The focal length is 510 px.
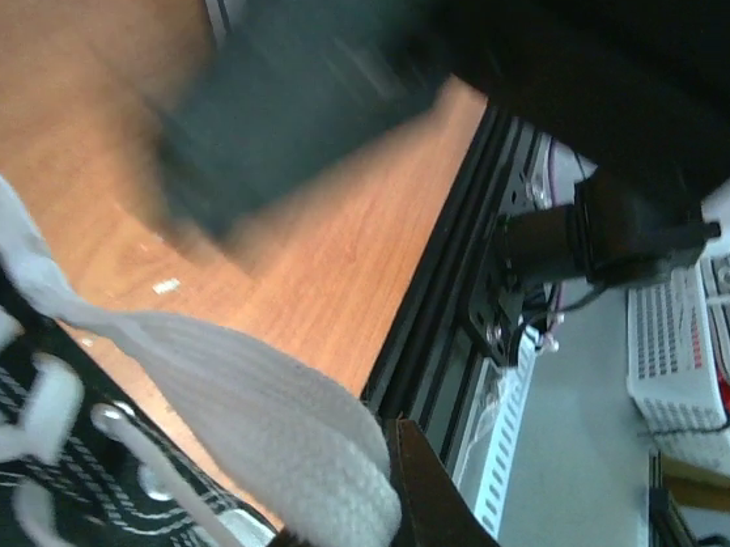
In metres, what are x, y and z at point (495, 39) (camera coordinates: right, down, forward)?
(0.023, -0.042, 0.090)

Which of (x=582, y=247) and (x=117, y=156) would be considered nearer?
(x=117, y=156)

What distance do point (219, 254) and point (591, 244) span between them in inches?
10.36

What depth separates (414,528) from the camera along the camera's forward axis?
6.1cm

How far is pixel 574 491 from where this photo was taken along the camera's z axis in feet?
1.542

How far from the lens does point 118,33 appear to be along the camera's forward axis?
0.200 meters

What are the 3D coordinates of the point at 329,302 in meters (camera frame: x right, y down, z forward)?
(-0.018, 0.015, 0.266)

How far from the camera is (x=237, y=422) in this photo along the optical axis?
0.075 m

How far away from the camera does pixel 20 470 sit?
0.364 feet

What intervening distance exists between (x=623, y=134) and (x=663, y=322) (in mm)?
696

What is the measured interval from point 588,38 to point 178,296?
16.9 cm

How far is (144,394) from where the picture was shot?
0.601 feet

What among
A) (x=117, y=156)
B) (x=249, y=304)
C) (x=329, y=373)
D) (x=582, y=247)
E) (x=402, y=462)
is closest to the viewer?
(x=402, y=462)

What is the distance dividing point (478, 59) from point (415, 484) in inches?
2.91

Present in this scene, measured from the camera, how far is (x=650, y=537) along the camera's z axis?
0.623 m

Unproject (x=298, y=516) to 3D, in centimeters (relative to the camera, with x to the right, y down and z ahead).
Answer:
(-0.8, 2.9, 6.2)

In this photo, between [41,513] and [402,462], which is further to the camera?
[41,513]

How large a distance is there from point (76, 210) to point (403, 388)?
19.7cm

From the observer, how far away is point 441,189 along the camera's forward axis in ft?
1.241

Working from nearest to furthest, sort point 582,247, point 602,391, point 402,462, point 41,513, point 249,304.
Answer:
point 402,462 < point 41,513 < point 249,304 < point 582,247 < point 602,391

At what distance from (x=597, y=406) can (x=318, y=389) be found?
560mm

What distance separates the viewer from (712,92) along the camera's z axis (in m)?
0.081

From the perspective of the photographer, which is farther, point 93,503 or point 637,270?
point 637,270
